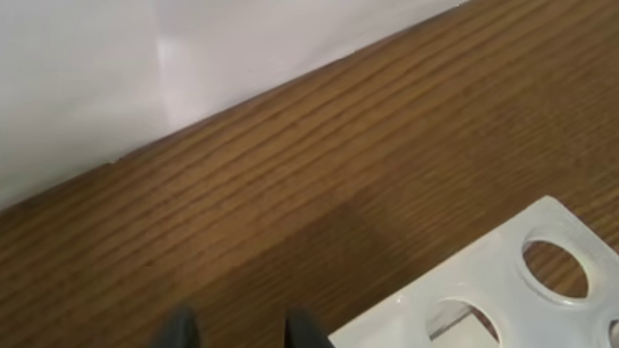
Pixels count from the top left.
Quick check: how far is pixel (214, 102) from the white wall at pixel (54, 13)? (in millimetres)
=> 102 millimetres
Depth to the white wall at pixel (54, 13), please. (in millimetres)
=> 178 millimetres
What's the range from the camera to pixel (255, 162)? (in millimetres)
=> 261 millimetres
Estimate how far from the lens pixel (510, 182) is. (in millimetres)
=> 266 millimetres
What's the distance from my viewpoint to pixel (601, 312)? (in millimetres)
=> 130 millimetres
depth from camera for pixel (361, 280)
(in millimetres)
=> 230 millimetres
